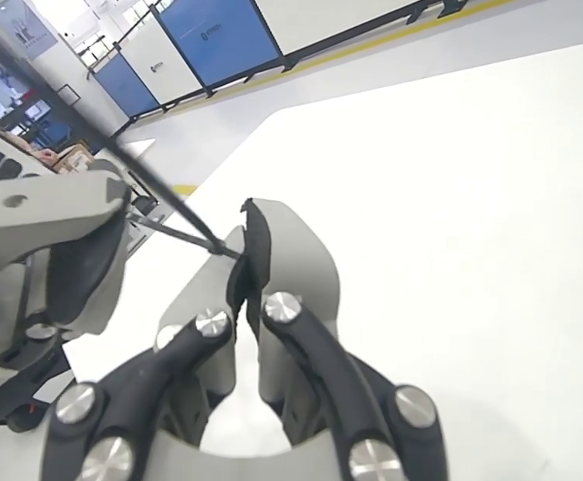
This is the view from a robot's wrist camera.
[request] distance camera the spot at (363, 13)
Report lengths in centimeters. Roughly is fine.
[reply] 207 cm
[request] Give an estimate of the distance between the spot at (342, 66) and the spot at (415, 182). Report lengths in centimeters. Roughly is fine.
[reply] 213 cm
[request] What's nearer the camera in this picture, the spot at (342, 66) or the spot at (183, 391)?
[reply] The spot at (183, 391)
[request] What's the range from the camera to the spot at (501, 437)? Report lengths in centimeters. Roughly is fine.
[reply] 20 cm
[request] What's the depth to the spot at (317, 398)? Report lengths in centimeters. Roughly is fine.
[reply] 8 cm
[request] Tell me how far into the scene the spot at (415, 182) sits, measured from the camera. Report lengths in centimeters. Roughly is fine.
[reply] 36 cm
